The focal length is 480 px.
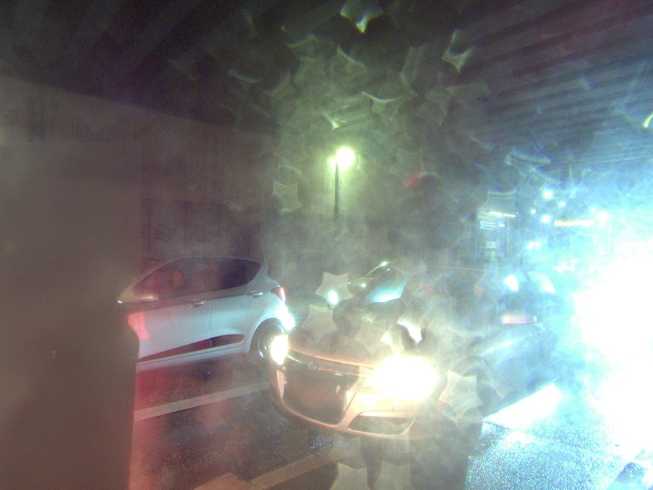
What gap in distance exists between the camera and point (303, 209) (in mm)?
15590

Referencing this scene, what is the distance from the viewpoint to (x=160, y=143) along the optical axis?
11816 mm

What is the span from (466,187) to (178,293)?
2031 centimetres

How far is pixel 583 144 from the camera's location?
59.8 ft

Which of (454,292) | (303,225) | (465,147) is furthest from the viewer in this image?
(465,147)

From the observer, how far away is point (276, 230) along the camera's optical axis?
14.7 meters

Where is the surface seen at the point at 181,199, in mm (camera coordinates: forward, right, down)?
(12248, -3808, -1140)

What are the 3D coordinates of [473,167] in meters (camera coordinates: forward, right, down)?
(23.01, 6.76, -3.43)

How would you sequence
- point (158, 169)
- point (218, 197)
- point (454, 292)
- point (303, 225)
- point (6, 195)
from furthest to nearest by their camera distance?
point (303, 225), point (218, 197), point (158, 169), point (6, 195), point (454, 292)

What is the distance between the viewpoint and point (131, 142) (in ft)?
36.8

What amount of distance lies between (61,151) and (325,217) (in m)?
8.64

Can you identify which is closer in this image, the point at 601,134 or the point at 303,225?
the point at 303,225

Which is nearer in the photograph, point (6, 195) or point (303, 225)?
point (6, 195)

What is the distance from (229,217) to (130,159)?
3202mm

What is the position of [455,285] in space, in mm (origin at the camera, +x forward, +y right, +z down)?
(6512, 1686, 513)

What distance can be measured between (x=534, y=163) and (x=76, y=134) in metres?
18.9

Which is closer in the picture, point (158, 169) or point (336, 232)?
point (158, 169)

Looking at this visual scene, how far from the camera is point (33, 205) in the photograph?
961 centimetres

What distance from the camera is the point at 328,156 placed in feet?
54.1

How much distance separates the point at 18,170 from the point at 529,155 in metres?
18.2

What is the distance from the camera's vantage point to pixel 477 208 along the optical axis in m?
24.7

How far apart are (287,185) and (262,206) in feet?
3.98

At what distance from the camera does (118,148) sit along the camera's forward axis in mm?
10962
